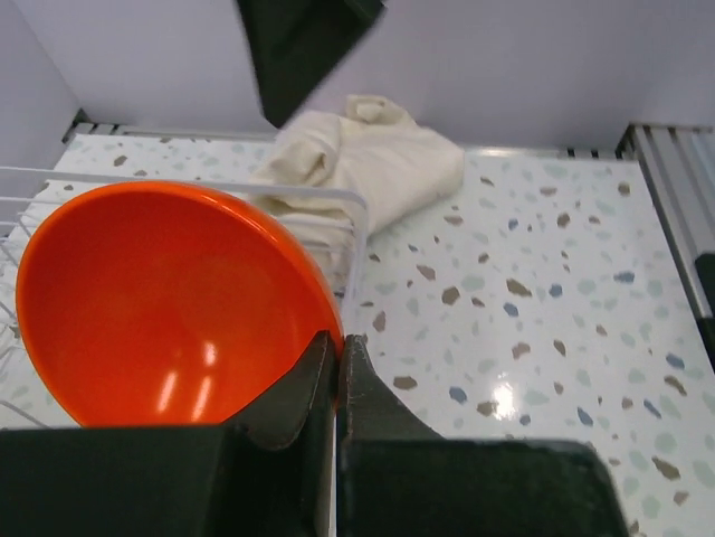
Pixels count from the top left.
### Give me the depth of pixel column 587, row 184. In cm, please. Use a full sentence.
From the lens, pixel column 587, row 184 is about 49.9 cm away.

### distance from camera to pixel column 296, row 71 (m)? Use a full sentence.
Pixel column 296, row 71 is at a depth of 0.190 m.

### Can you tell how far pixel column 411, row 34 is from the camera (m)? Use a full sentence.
Seen from the camera, pixel column 411, row 34 lies at a depth of 0.477 m.

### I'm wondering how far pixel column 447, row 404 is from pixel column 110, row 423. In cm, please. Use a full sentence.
Pixel column 110, row 423 and pixel column 447, row 404 sit about 26.9 cm from each other.

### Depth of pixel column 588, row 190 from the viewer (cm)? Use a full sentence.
Pixel column 588, row 190 is at a depth of 49.4 cm.

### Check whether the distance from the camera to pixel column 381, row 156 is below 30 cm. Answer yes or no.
no

